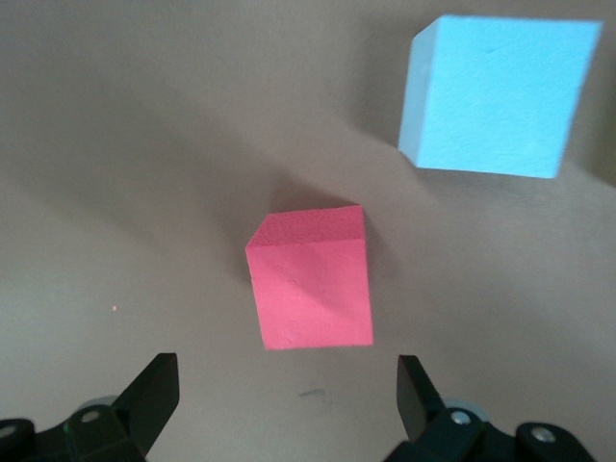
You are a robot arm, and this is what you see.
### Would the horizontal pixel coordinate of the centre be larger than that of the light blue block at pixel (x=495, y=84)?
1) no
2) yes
1

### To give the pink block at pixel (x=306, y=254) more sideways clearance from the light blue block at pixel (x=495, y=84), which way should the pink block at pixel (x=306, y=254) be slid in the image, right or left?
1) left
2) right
1

